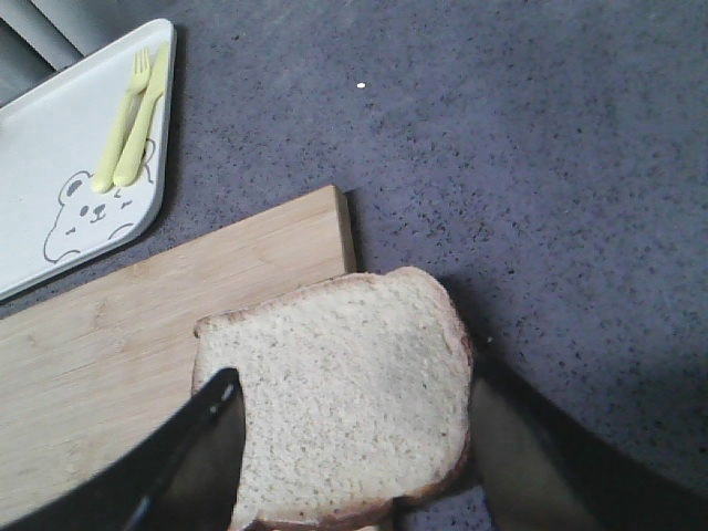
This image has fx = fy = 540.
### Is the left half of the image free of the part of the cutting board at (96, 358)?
No

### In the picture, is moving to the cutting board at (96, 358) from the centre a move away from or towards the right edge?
Away from

